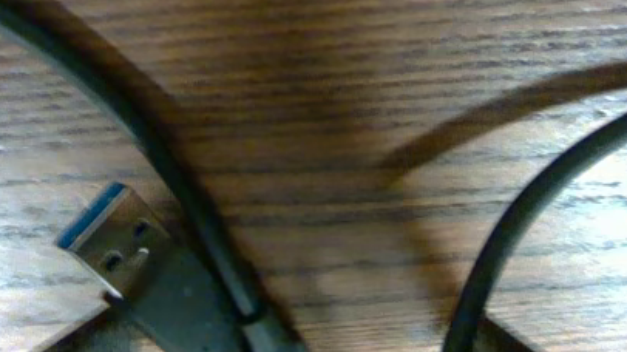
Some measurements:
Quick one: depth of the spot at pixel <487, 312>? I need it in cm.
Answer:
about 10.0 centimetres
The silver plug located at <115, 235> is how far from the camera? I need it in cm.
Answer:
about 8.1 centimetres
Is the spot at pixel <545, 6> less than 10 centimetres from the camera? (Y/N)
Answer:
Y
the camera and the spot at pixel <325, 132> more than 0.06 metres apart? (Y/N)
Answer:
Y
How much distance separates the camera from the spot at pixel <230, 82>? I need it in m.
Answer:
about 0.074 metres
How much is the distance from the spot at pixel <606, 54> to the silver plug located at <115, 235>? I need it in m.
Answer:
about 0.081 metres
